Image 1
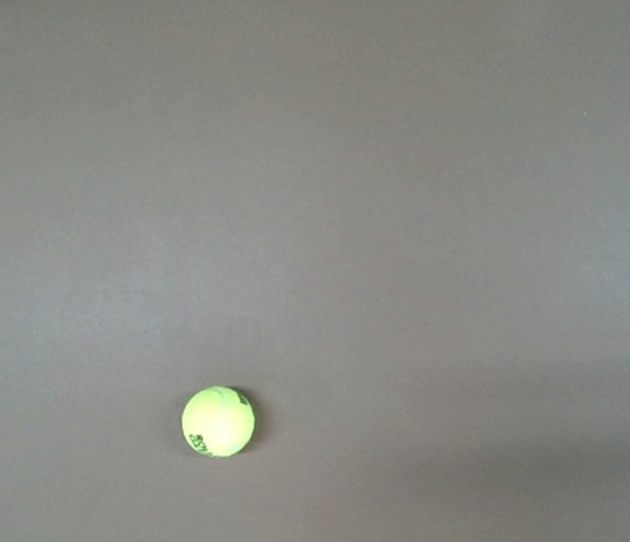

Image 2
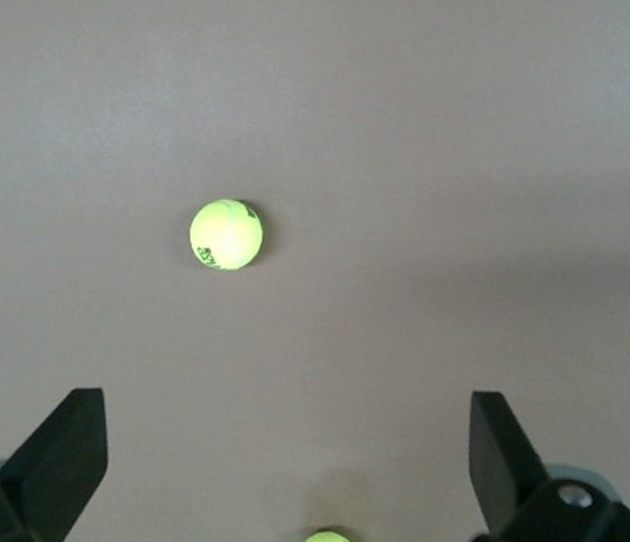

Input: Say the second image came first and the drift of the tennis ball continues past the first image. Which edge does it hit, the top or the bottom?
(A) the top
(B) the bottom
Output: B
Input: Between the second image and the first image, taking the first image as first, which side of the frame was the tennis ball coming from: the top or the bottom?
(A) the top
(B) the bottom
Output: B
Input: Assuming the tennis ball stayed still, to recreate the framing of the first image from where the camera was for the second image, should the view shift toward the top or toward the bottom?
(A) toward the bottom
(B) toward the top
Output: B
